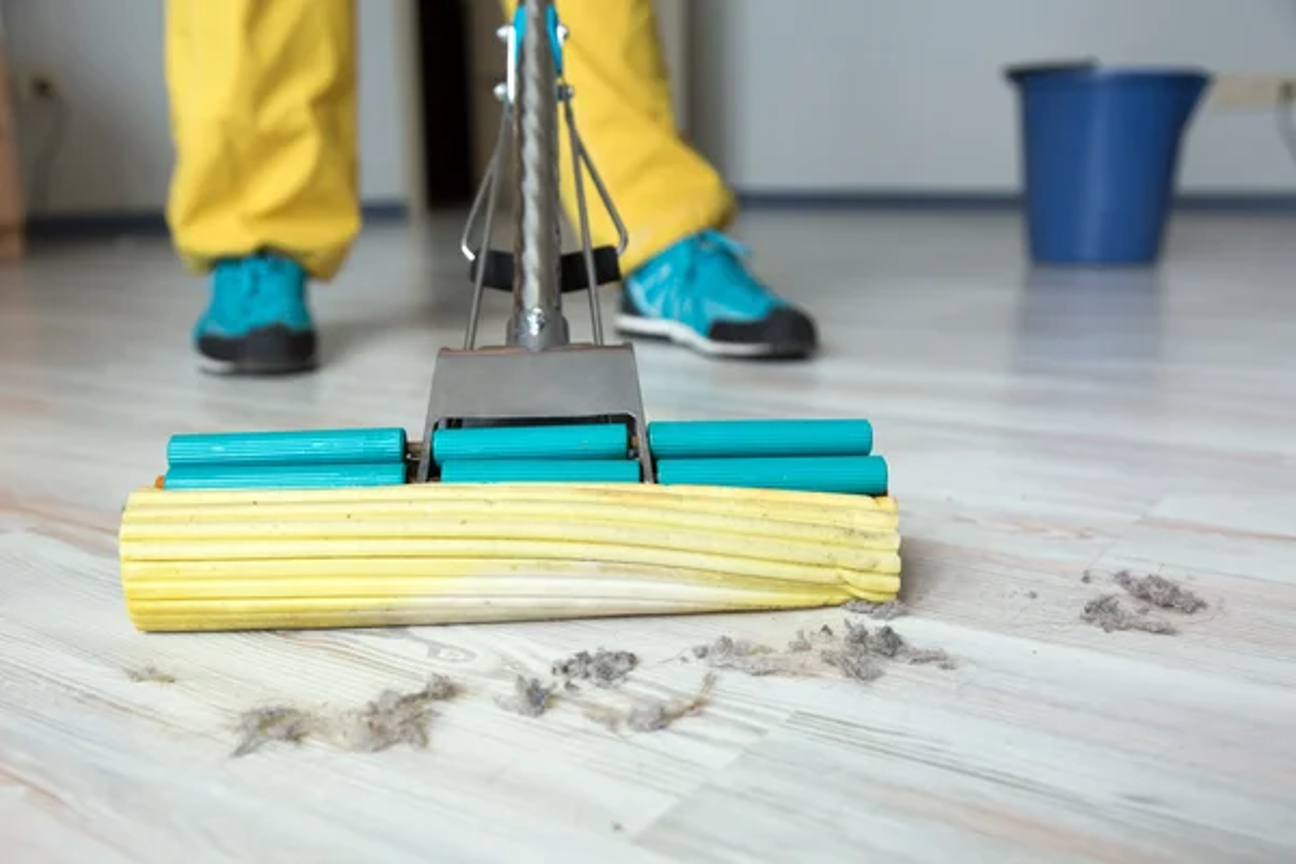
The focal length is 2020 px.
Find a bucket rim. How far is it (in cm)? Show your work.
Location: (1107, 72)
Endpoints: (1005, 72), (1215, 74)
Apparent size = √((1215 - 1005)² + (74 - 72)²) = 210 px
Physical size ≈ 27.0 cm
Depth = focal length × physical size / apparent size = 2020 × 27.0 / 210 = 259.7 cm
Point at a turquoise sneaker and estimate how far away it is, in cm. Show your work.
Location: (711, 303)
Endpoints: (627, 277), (817, 335)
Apparent size = √((817 - 627)² + (335 - 277)²) = 199 px
Physical size ≈ 17.6 cm
Depth = focal length × physical size / apparent size = 2020 × 17.6 / 199 = 178.7 cm
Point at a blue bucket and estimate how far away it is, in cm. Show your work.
Location: (1102, 158)
Endpoints: (1081, 264), (1119, 70)
Apparent size = √((1119 - 1081)² + (264 - 70)²) = 198 px
Physical size ≈ 25.9 cm
Depth = focal length × physical size / apparent size = 2020 × 25.9 / 198 = 264.2 cm
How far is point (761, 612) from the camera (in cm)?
112.0
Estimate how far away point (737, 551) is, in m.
1.09
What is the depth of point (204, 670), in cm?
106.9
